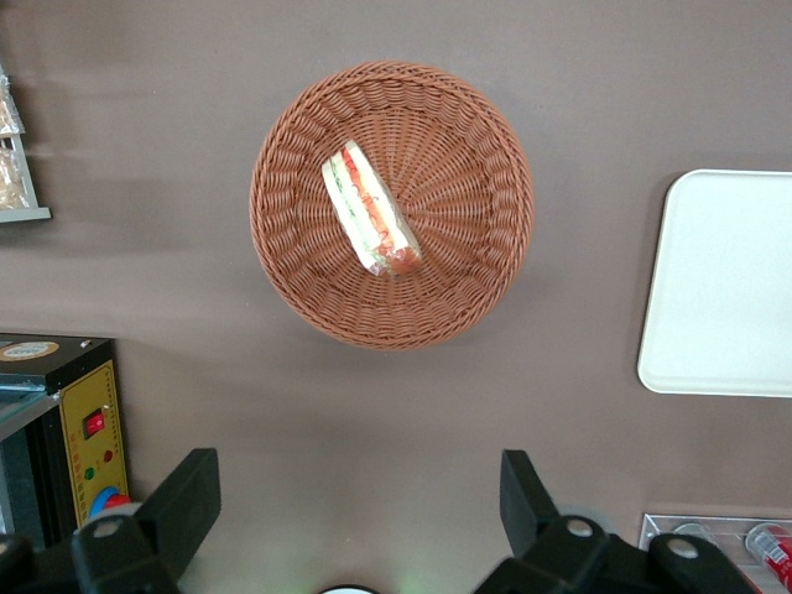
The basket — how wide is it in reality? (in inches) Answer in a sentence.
The estimated width of the basket is 11.5 inches.
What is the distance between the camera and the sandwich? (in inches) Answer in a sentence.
The sandwich appears at a camera distance of 17.8 inches.
